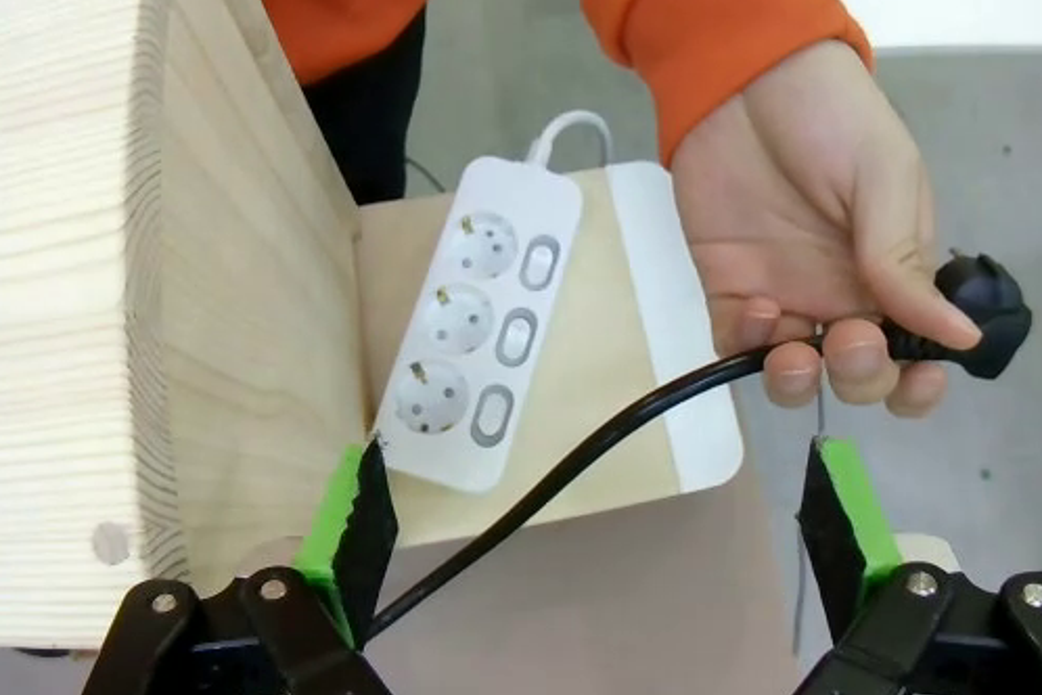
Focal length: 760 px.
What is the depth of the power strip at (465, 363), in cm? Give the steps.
Real size: about 17.7 cm
Opposite edges: (429, 478), (530, 163)
Size in the image = sqrt((530 - 429)^2 + (478 - 163)^2) = 331 px
Distance from the camera = focal length * real size / size in the image = 760 * 17.7 / 331 = 40.6 cm
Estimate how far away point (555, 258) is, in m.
0.404
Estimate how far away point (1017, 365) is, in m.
1.473
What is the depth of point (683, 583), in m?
0.434
